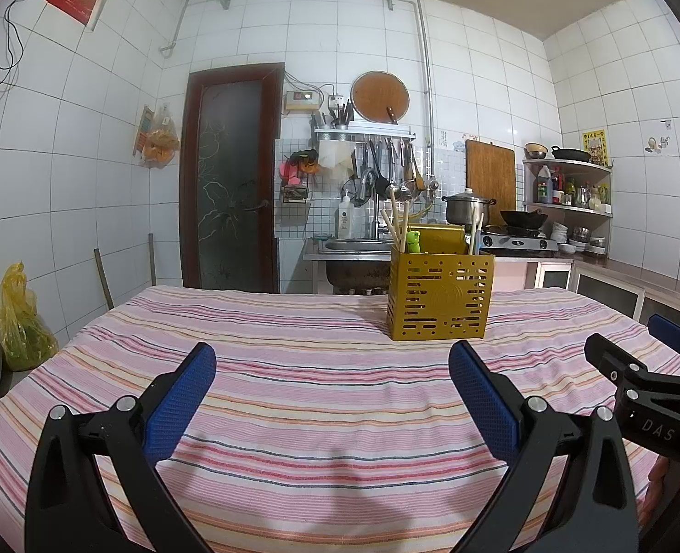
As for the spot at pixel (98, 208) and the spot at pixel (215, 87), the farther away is the spot at pixel (215, 87).
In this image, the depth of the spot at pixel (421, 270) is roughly 15.0 inches.
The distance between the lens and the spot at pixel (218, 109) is 56.8 inches.
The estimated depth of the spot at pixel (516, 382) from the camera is 10.6 inches.
